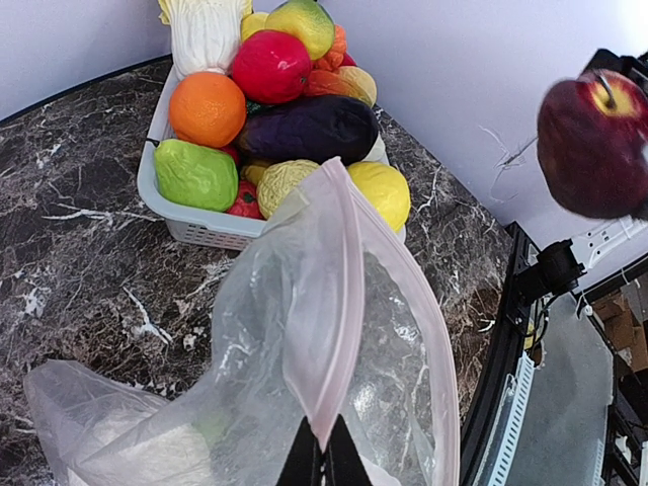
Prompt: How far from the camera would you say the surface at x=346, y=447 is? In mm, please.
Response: 72 mm

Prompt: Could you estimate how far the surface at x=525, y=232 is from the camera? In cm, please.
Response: 74.7 cm

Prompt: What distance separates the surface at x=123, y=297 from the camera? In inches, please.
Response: 11.6 in

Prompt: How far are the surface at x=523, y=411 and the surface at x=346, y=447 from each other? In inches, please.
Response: 21.7 in

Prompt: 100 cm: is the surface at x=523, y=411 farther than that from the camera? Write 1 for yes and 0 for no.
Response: 0

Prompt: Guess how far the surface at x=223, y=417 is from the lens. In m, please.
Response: 0.238 m

